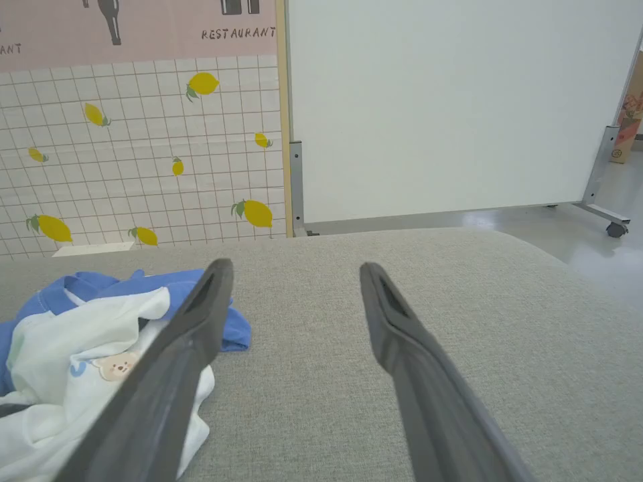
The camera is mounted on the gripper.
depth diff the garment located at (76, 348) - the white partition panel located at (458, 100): -36 inches
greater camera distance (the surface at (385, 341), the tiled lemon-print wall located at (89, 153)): The tiled lemon-print wall located at (89, 153)
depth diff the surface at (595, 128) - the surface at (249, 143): 15 inches
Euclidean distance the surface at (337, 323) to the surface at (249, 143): 27 inches
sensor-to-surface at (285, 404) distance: 9 inches
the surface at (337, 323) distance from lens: 12 inches
